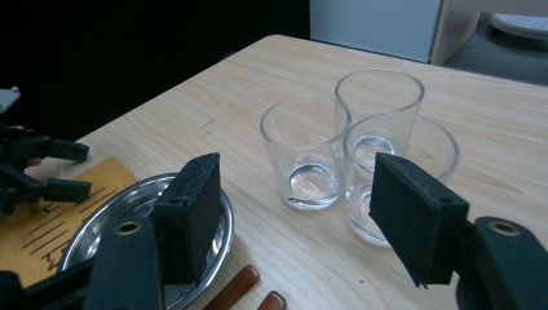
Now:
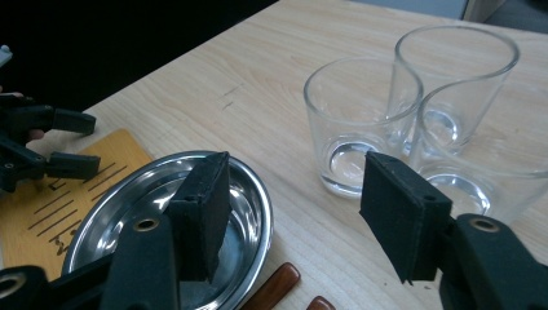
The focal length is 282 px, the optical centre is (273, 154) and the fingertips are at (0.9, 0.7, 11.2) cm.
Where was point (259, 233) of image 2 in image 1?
[222, 238]
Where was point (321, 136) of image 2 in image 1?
[280, 160]
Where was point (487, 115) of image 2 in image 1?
[416, 139]
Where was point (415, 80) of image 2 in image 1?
[346, 113]
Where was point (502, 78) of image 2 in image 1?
[414, 110]
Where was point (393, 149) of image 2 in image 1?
[340, 169]
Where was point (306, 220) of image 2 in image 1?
[268, 230]
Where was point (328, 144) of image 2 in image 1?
[287, 166]
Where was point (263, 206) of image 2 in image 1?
[226, 215]
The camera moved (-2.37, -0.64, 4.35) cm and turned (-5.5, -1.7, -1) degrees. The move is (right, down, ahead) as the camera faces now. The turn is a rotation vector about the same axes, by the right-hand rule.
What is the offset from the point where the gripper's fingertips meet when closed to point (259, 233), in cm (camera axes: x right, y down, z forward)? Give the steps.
Same point in image 1: (222, 238)
Lens distortion: small
With the camera's turn undone = (222, 238) rotated by (5.5, 1.7, 1) degrees = (230, 208)
Disparity in x = 230 - 259 = -29 px
Pixels from centre = 230 - 273 = -43 px
Depth = (focal length * move right - pixels from centre * move ahead) / disparity = (282 * (-2.37) - (-43) * 4.35) / (-29) = (-668.34 - (-187.05)) / (-29) = -481.29 / (-29) = 16.6 cm
Right of the camera = (x - centre x) * depth / focal length = (259 - 273) * 16.6 / 282 = -0.8 cm
Down from the camera = (y - centre y) * depth / focal length = (233 - 154) * 16.6 / 282 = 4.7 cm
Offset = (right, down, depth) - fingertips = (-0.8, 4.7, 16.6) - (0.9, 0.7, 11.2) = (-1.7, 4.0, 5.4) cm
Between the fingers? no
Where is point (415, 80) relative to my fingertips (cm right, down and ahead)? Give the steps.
Same point in image 1: (346, 113)
Lens distortion: small
With the camera's turn undone = (346, 113) rotated by (5.5, 1.7, 1) degrees = (357, 86)
Disparity in x = 357 - 415 = -58 px
Pixels from centre = 357 - 273 = 84 px
Depth = (focal length * move right - pixels from centre * move ahead) / disparity = (282 * (-2.37) - 84 * 4.35) / (-58) = (-668.34 - 365.4) / (-58) = -1033.74 / (-58) = 17.8 cm
Right of the camera = (x - centre x) * depth / focal length = (415 - 273) * 17.8 / 282 = 9.0 cm
Down from the camera = (y - centre y) * depth / focal length = (80 - 154) * 17.8 / 282 = -4.7 cm
Offset = (right, down, depth) - fingertips = (9.0, -4.7, 17.8) - (0.9, 0.7, 11.2) = (8.1, -5.4, 6.6) cm
Between the fingers? no
